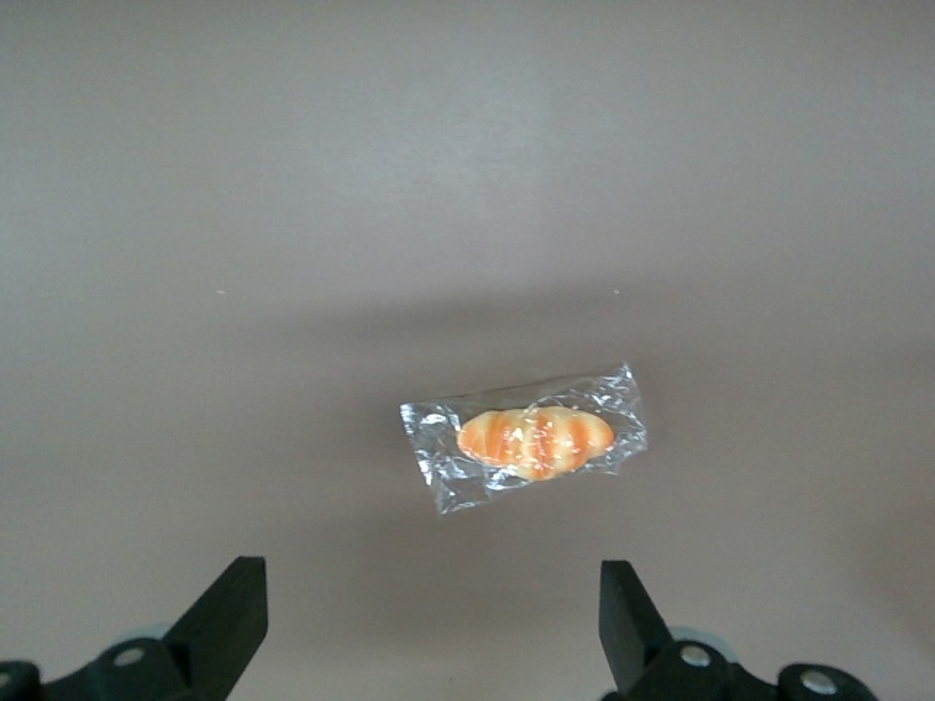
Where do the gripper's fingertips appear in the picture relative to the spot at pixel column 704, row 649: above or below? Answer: above
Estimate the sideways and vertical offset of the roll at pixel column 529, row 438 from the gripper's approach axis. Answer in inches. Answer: right: 2.4 inches; down: 2.5 inches
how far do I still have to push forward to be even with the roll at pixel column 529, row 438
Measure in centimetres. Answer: 29.8 centimetres
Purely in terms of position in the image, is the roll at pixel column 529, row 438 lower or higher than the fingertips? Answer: higher
